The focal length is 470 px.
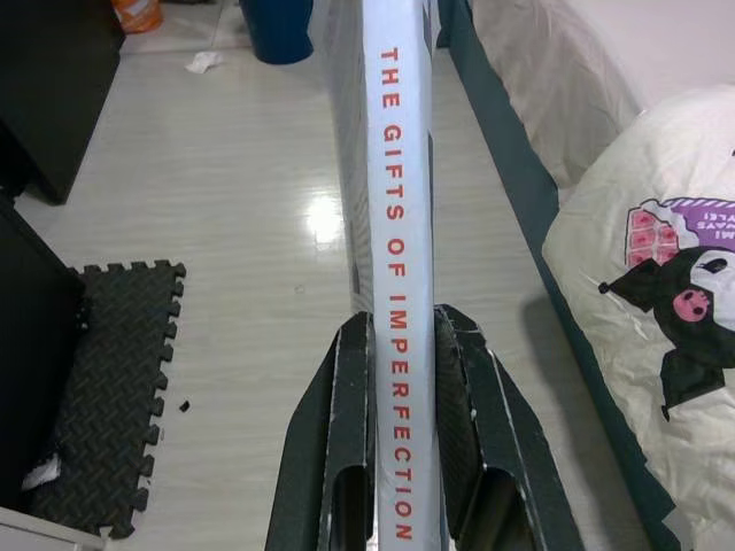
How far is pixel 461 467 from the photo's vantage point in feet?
0.24

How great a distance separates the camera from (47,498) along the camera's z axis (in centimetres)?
76.9

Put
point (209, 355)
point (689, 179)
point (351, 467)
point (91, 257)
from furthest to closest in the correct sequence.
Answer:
point (91, 257)
point (209, 355)
point (689, 179)
point (351, 467)

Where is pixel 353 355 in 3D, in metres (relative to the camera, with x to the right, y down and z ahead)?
(-0.004, 0.014, 0.086)

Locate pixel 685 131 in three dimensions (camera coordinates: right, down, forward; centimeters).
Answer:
(39.8, -18.7, 60.3)

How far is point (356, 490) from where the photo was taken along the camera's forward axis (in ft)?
0.22

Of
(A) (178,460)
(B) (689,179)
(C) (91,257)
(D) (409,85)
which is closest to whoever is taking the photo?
(D) (409,85)

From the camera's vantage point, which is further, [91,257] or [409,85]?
[91,257]

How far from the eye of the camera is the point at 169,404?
87.0 cm

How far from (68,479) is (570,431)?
857 millimetres

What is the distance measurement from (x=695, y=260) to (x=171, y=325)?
0.90 m

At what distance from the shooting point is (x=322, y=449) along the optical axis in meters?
0.07

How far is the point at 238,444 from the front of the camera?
80.7 cm

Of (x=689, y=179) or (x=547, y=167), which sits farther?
(x=547, y=167)

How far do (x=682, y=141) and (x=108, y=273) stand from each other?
1.09 m

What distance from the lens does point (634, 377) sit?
0.58 meters

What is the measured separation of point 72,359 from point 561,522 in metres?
1.05

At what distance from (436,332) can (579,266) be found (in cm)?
65.4

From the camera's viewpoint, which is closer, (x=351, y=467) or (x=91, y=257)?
(x=351, y=467)

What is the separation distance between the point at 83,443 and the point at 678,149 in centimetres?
102.0

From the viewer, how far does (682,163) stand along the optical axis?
579 millimetres

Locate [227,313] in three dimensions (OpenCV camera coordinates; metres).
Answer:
(-0.300, 0.075, 0.979)

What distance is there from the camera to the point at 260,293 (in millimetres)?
1012
